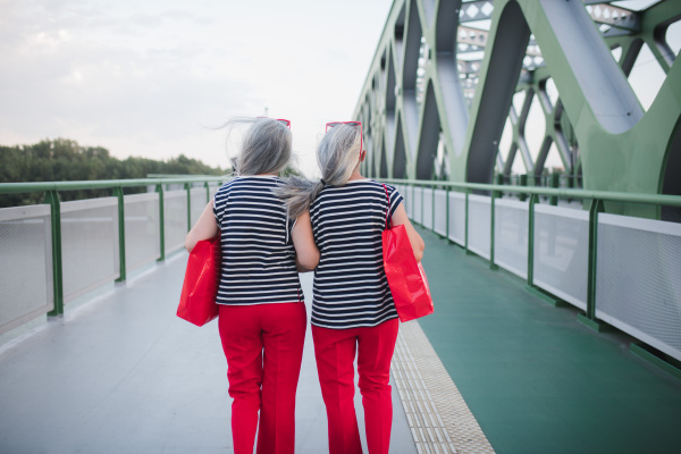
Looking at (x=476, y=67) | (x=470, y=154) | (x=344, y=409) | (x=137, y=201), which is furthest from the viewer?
(x=476, y=67)

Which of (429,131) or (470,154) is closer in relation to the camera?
(470,154)

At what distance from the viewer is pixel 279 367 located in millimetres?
2074

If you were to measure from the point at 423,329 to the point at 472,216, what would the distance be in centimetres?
400

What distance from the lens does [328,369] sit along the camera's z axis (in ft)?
6.86

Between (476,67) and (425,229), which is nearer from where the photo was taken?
(425,229)

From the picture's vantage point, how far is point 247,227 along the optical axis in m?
2.04

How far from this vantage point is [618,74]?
228 inches

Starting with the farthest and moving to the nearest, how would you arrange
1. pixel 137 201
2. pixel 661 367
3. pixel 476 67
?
pixel 476 67
pixel 137 201
pixel 661 367

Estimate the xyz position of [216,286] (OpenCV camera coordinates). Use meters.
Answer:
(-0.50, 0.24, 2.17)

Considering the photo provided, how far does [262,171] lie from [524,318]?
3.30 meters

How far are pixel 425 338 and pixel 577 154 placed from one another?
30.1m

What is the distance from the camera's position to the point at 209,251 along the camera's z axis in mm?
2121

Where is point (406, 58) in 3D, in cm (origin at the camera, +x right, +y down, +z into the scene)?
(243, -617, 1962)

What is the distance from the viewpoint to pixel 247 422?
6.72 feet

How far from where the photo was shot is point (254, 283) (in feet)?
6.73

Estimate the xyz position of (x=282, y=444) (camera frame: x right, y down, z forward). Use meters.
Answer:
(-0.23, 0.84, 2.07)

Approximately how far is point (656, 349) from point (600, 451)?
5.07ft

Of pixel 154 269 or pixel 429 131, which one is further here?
pixel 429 131

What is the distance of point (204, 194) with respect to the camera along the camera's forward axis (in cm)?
992

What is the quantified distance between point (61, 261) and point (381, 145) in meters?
27.4

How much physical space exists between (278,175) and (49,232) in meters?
3.07

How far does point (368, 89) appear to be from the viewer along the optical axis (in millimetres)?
39281
